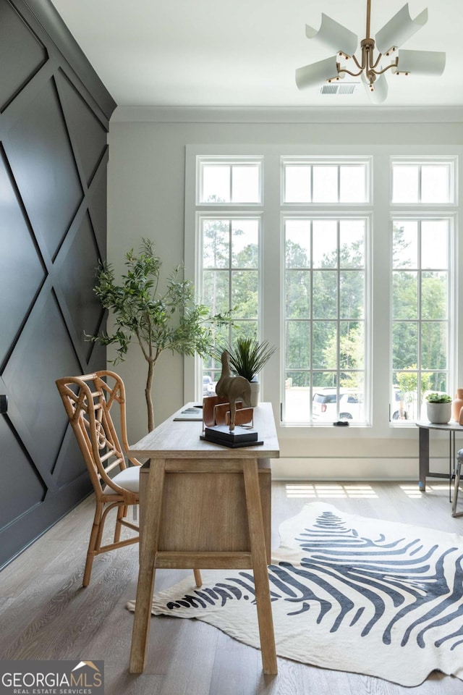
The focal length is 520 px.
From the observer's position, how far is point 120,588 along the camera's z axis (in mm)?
2594

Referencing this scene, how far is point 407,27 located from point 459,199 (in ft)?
8.49

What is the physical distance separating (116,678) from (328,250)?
3.89 m

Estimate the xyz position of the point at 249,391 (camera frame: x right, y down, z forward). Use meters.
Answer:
(0.07, 0.17, 1.97)

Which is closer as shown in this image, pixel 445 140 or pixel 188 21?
pixel 188 21

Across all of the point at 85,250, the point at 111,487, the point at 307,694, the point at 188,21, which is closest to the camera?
the point at 307,694

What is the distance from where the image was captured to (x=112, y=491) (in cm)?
258

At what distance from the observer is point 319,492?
4.32m

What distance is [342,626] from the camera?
2.21m

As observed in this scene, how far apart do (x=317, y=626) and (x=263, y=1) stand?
11.6ft

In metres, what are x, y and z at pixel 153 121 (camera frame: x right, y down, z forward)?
(-0.72, -2.08, 4.77)

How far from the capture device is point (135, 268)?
429cm

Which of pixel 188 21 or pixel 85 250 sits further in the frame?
pixel 85 250

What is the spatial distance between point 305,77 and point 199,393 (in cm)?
280

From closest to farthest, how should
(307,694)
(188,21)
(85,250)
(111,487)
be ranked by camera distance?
1. (307,694)
2. (111,487)
3. (188,21)
4. (85,250)

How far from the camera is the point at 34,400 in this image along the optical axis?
10.6 feet

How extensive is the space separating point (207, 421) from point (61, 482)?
2007 mm

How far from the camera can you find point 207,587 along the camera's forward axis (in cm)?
258

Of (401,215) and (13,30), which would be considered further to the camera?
(401,215)

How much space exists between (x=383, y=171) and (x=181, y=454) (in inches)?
151

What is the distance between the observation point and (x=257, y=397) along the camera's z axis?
10.7 ft

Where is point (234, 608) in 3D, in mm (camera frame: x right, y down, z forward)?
(15, 1193, 2369)

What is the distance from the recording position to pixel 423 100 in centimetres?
458
